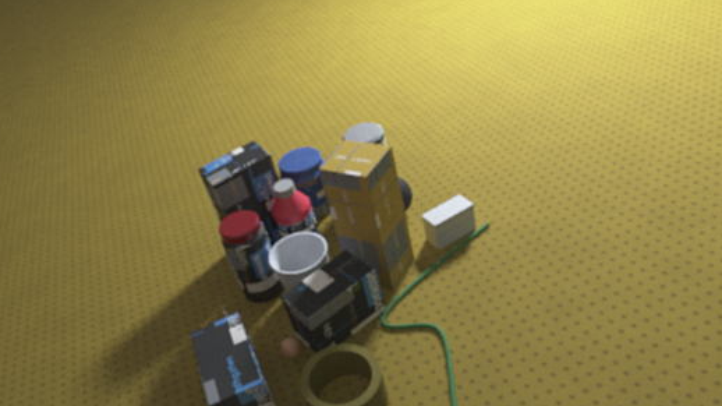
Let me know the depth of the point at [453, 387]. Roughly is fine.
Answer:
756 millimeters
Estimate the camera's range to the block @ [449, 222]. Roughly is fine.
Answer:
934 millimeters
Tell me if the point at [205, 366] is farther away than the point at [482, 260].
Answer:
No
what is distance of the box @ [368, 208] to the camera
Roughly is fine.
Answer:
813 millimeters
So how far is the point at [232, 325] from the bottle @ [292, 211]? Roughly is fine.
Answer:
207 millimeters
Estimate the distance from the camera to the point at [232, 325]. Roughly is fine.
Answer:
797 millimeters
How far away does the bottle @ [292, 211] sit from the point where this was shot? Roughly is fine.
Answer:
929 millimeters
Find which of the point at [344, 209] and the point at [413, 166] lies farther from the camera.
Answer:
The point at [413, 166]
